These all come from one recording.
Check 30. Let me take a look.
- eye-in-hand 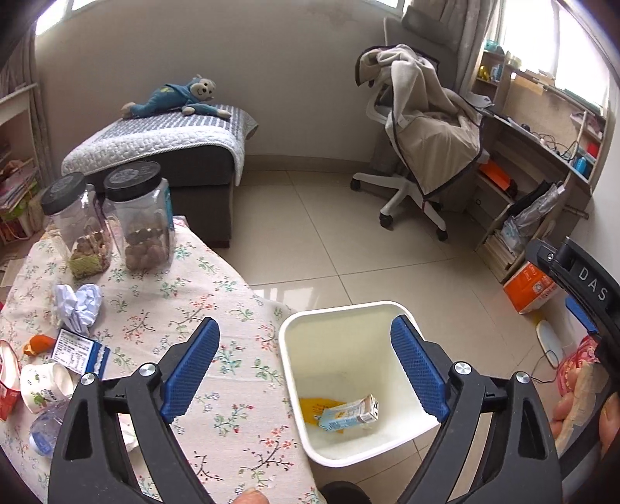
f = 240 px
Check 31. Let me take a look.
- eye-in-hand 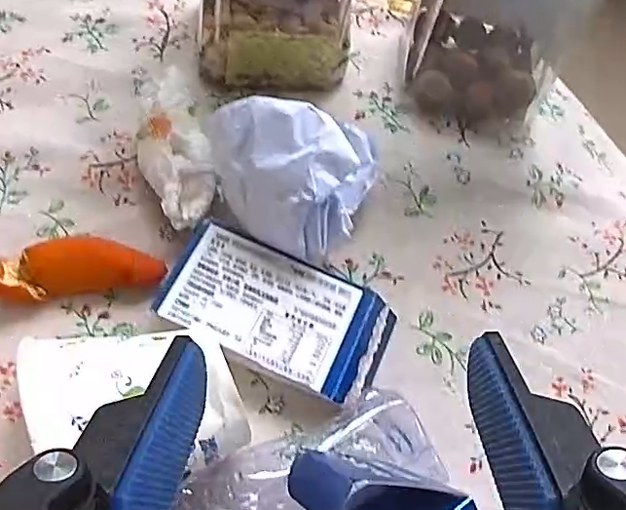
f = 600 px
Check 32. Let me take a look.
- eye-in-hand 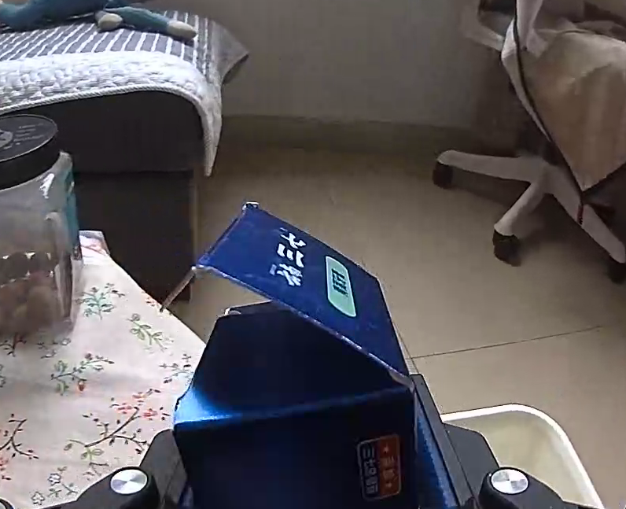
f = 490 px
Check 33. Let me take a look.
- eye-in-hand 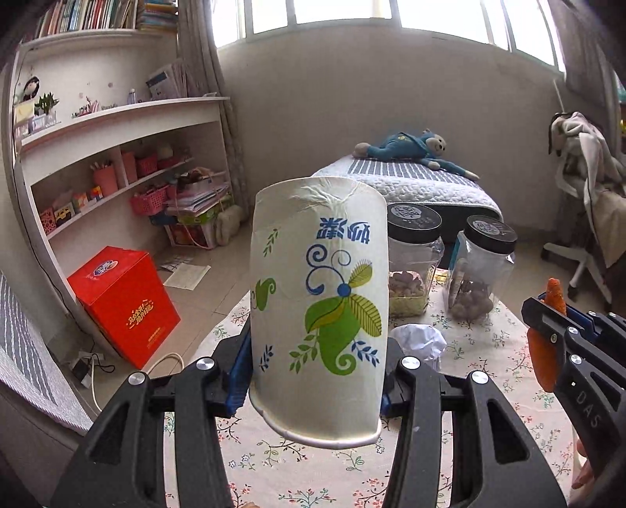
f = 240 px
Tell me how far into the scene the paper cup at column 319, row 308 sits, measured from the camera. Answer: 61 millimetres
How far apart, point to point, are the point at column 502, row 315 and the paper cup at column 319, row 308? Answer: 453 millimetres
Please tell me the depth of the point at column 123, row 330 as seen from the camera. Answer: 512 millimetres
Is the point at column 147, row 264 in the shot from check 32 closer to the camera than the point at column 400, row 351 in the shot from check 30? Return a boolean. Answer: false
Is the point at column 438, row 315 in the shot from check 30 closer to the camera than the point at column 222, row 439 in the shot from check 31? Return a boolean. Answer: false
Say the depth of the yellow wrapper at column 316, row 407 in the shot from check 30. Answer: 445 millimetres
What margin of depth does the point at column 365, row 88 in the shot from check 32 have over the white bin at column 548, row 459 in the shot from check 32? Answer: 911 millimetres
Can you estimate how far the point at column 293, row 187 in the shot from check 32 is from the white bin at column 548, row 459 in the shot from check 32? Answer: 878 millimetres
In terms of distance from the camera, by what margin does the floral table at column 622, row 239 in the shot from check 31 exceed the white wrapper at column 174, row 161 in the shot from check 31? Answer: 55 millimetres
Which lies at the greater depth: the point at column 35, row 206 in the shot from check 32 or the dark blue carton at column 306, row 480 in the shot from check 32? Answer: the point at column 35, row 206 in the shot from check 32
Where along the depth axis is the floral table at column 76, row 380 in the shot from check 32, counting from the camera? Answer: 319 millimetres
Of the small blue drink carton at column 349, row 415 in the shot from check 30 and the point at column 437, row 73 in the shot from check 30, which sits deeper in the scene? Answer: the point at column 437, row 73 in the shot from check 30
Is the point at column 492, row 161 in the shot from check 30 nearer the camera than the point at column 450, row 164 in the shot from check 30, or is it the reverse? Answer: the point at column 450, row 164 in the shot from check 30
